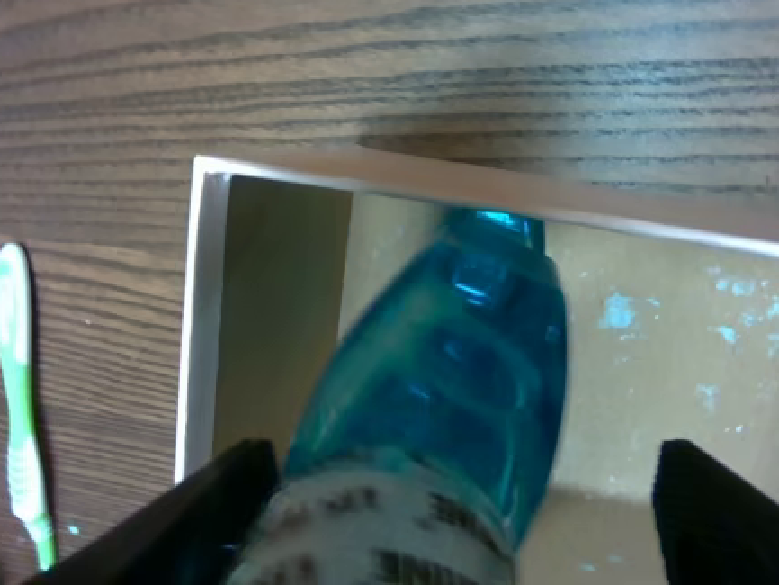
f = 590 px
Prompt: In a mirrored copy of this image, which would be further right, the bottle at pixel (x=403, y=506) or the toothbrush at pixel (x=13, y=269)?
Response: the toothbrush

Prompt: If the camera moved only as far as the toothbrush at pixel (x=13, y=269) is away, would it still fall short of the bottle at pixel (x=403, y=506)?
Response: no

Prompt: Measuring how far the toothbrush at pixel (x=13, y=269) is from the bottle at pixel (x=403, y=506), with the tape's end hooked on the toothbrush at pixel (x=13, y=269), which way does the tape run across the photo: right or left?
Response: right

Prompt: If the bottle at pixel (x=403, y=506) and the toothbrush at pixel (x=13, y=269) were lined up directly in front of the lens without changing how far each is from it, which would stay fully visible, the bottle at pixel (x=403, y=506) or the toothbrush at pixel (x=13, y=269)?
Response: the bottle

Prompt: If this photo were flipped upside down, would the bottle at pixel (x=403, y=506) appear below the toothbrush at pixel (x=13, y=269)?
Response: no

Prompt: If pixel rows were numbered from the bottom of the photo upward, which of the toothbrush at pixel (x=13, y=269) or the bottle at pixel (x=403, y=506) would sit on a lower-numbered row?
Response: the bottle

